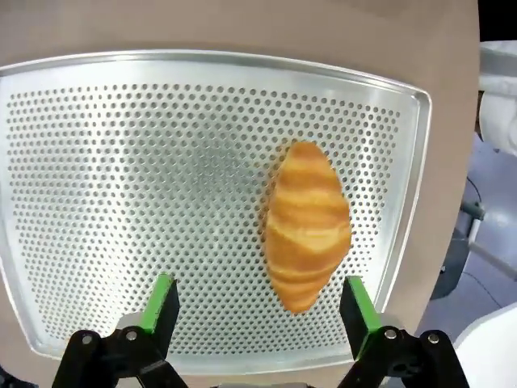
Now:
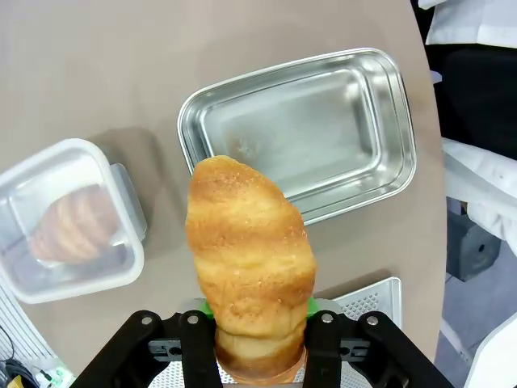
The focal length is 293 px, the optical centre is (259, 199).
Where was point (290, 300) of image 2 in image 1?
moved
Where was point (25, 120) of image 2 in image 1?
out of view
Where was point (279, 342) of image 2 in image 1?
moved
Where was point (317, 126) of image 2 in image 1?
out of view
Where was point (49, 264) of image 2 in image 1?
out of view
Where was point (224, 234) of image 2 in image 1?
moved
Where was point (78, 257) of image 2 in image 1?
out of view
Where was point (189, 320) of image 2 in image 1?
on the gripper
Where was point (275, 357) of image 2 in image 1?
moved
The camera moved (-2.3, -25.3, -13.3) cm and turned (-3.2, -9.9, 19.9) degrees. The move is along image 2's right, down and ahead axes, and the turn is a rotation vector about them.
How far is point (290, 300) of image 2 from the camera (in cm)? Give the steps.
Same point in image 1: it moved, so can't triangulate
Estimated depth ≈ 9.7 cm
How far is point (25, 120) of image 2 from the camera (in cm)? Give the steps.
Same point in image 1: out of view, so can't triangulate
Estimated depth ≈ 23.3 cm
